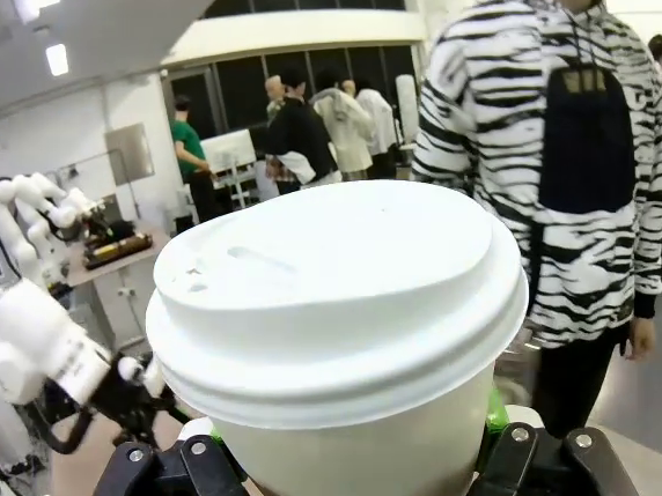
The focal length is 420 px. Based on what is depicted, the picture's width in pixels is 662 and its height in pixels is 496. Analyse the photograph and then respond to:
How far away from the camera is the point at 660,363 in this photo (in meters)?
1.645

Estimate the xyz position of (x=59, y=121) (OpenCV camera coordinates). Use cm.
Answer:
(-391.8, -186.7, 504.3)

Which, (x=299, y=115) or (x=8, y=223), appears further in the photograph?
(x=299, y=115)

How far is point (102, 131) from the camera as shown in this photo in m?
5.447

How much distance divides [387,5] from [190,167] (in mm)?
5200

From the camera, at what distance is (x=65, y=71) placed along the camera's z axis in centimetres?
397.6

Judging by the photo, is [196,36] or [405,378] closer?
[405,378]

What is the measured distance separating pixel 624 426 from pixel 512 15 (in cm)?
171.0

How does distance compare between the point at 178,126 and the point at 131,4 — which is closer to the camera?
the point at 131,4

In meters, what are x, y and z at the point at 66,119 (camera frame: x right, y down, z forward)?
(-3.826, -1.903, 5.096)

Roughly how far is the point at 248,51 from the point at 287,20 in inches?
34.18

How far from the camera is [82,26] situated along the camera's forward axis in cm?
286.2

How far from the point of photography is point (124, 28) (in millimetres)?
3358

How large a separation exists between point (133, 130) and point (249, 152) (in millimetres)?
2173

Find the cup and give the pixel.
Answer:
[339,340]

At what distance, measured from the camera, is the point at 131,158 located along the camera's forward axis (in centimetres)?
577.3

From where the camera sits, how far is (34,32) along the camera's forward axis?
2525mm

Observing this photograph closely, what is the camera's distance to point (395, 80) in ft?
23.746
